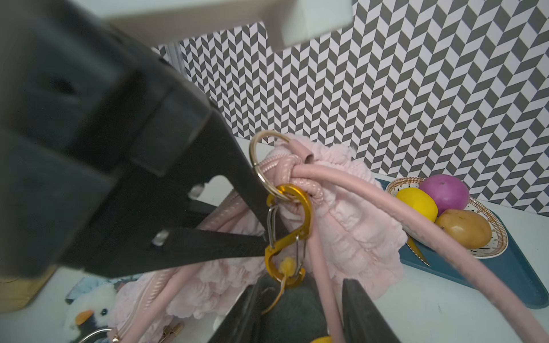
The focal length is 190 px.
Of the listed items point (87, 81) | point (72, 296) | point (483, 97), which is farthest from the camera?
point (483, 97)

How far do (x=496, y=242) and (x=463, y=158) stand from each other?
0.17 m

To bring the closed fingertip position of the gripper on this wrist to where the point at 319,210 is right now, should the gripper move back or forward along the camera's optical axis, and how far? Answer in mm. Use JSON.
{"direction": "forward", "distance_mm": 27}

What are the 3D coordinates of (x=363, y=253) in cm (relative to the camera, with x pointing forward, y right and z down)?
(13.8, 5.8, 5.1)

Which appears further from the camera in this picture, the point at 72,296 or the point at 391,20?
the point at 391,20

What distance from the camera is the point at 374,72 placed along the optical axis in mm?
414

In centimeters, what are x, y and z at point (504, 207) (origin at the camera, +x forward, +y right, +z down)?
(42.8, 49.8, 6.5)

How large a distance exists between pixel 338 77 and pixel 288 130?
186mm

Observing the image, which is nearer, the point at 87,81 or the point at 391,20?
the point at 87,81

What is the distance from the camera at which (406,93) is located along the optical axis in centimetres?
40.8

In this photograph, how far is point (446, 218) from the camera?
32.7 centimetres

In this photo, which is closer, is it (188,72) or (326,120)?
(326,120)

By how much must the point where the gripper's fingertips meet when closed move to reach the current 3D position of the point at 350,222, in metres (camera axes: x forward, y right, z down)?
(0.033, 0.040, -0.022)

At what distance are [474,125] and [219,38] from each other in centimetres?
62.7

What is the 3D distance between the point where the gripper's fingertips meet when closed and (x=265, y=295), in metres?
0.01

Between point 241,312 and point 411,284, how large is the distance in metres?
0.32

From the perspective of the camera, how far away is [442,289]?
0.937 ft

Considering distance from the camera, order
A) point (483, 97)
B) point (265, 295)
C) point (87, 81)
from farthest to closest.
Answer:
1. point (483, 97)
2. point (265, 295)
3. point (87, 81)

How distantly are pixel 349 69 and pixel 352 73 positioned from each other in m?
0.01

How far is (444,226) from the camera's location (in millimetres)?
321

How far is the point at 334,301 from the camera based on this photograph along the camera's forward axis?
9.0 cm

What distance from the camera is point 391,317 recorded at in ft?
0.83

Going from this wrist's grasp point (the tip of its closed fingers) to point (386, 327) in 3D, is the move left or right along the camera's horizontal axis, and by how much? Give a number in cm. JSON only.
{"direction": "right", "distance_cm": 2.6}

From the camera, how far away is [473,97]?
1.197 feet

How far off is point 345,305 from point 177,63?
73.5cm

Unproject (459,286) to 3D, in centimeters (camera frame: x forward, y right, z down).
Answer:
(29.3, 27.1, 15.7)

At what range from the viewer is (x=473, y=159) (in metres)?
0.41
